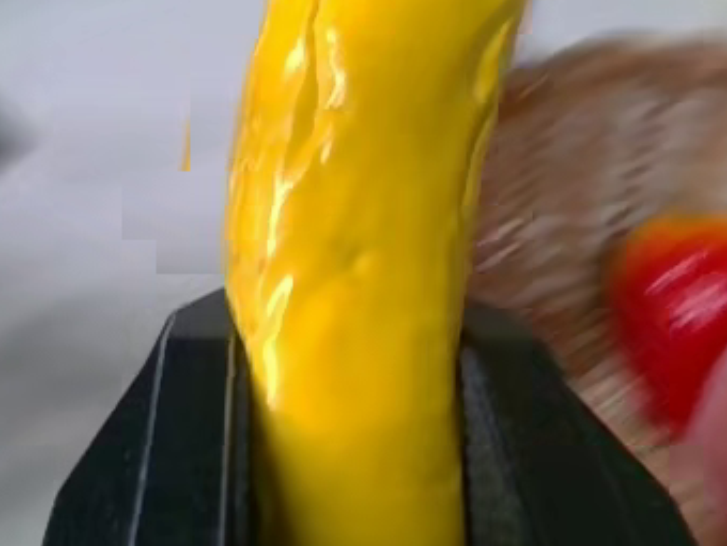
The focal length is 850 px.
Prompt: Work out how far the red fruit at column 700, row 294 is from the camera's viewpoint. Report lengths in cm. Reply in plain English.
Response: The camera is 24.9 cm from the red fruit at column 700, row 294.

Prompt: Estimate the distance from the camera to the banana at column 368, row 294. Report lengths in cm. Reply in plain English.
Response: Maybe 7.2 cm.

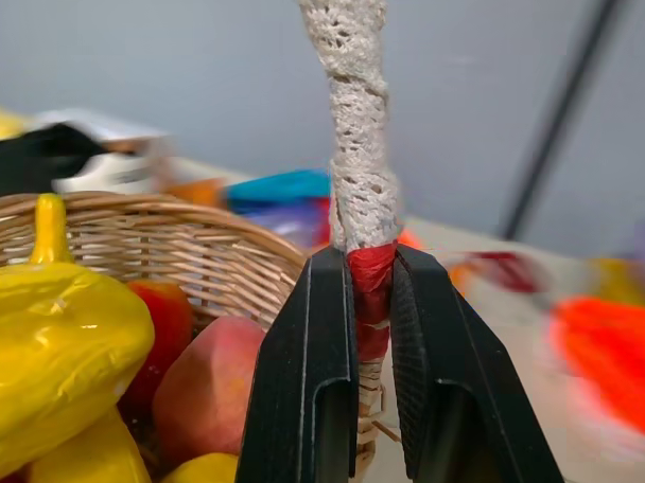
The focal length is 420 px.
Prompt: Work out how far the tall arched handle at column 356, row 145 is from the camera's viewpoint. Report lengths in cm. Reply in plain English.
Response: The camera is 8.8 cm from the tall arched handle at column 356, row 145.

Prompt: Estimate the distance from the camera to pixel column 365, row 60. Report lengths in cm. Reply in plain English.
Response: Maybe 8.5 cm.

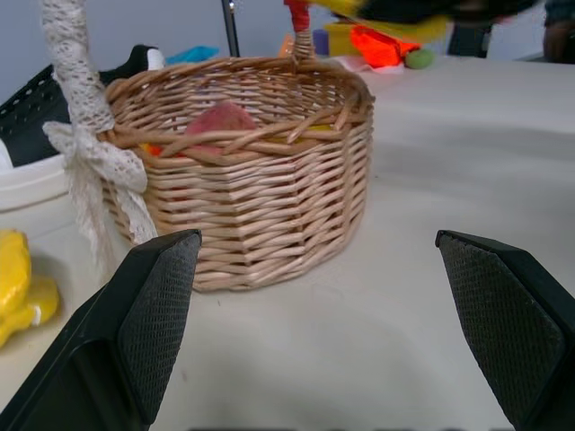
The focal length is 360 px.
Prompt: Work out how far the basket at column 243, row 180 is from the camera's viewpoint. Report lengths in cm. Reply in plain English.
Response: The camera is 17.7 cm from the basket at column 243, row 180.

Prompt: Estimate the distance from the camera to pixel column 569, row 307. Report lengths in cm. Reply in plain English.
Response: Maybe 6.2 cm.

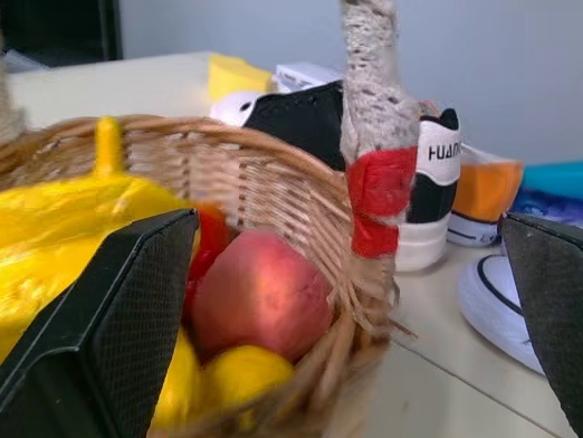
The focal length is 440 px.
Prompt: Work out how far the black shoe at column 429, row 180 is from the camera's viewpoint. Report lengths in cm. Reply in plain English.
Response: The camera is 30.8 cm from the black shoe at column 429, row 180.

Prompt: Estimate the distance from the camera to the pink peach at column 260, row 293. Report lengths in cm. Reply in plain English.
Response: Maybe 19.8 cm.

